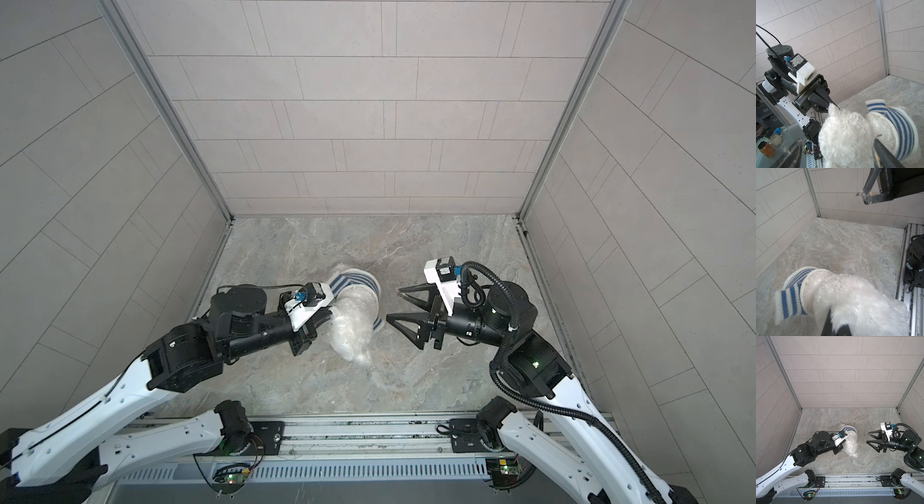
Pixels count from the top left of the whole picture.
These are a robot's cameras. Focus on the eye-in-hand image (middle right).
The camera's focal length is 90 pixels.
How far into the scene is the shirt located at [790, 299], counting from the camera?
0.166 metres or so.
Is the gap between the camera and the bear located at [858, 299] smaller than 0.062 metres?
no
